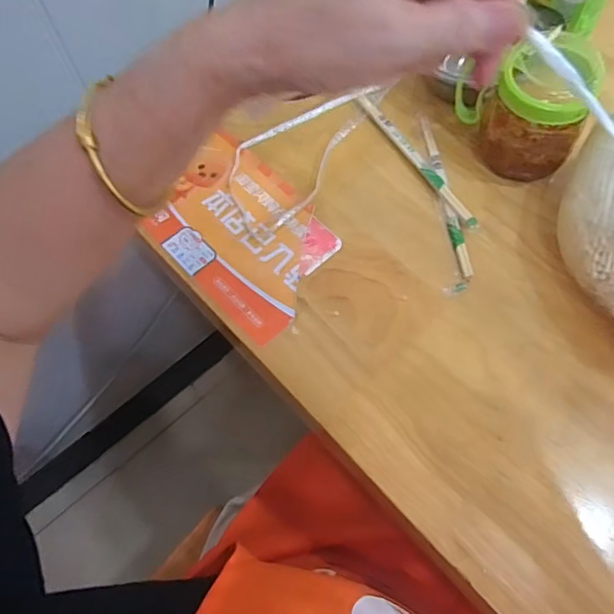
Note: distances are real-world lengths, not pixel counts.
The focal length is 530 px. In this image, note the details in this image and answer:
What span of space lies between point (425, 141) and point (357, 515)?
382 mm

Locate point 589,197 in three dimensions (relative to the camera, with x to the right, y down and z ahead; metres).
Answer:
(0.217, -0.083, 0.409)

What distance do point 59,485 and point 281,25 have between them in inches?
41.20

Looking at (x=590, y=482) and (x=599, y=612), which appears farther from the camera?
(x=590, y=482)

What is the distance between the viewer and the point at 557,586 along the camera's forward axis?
1.147ft

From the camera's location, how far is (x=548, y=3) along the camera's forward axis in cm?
54.0

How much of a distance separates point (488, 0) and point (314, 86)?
0.255 ft

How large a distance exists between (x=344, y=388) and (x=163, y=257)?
0.204 metres

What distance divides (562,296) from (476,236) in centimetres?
8.8

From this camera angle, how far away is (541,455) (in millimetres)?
392

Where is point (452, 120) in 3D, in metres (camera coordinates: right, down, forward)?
(0.145, -0.185, 0.535)

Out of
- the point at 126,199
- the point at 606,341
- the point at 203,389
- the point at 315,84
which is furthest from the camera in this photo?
the point at 203,389

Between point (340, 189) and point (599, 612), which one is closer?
point (599, 612)

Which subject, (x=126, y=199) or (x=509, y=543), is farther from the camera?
(x=509, y=543)

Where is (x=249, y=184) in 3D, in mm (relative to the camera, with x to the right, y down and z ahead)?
(-54, -117, 513)

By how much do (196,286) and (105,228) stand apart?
0.202m

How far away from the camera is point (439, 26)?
0.213 metres

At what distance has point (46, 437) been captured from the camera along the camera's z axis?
0.910 m

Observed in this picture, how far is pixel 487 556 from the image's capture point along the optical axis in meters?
0.360

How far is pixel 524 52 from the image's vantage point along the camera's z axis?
43.2 cm

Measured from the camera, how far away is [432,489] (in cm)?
38.0

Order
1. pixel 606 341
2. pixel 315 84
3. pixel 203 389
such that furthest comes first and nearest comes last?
1. pixel 203 389
2. pixel 606 341
3. pixel 315 84

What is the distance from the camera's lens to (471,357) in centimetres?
42.9
